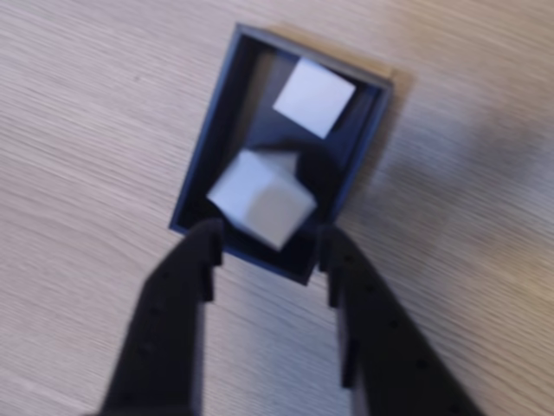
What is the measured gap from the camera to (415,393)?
0.061 m

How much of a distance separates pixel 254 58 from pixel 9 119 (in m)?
0.135

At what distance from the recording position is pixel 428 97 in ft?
0.456

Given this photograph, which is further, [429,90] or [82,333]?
[82,333]

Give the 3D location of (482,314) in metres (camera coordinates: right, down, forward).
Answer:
(0.106, 0.058, 0.166)

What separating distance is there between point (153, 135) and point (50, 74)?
64 millimetres

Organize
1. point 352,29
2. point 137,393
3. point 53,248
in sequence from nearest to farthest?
point 137,393 < point 352,29 < point 53,248

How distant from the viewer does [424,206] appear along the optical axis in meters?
0.155

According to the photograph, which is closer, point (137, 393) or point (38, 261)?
point (137, 393)

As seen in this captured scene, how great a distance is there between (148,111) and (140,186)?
0.113ft

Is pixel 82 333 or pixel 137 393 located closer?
pixel 137 393

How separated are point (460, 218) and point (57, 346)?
0.815ft

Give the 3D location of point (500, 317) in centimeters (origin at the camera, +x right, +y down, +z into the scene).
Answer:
(11.8, 6.2, 16.5)

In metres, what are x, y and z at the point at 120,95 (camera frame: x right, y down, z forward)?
(-0.064, -0.043, 0.157)

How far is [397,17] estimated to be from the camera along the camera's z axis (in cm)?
13.0

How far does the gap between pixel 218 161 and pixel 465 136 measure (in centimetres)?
9.9

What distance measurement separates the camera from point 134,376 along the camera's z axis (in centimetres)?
6.5

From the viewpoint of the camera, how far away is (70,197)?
0.177 m

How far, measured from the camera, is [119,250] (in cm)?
18.2

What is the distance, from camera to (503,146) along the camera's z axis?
0.455ft

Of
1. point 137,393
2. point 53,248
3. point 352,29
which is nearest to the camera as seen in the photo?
point 137,393

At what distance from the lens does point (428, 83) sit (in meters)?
0.137

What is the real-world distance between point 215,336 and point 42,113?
14.2cm
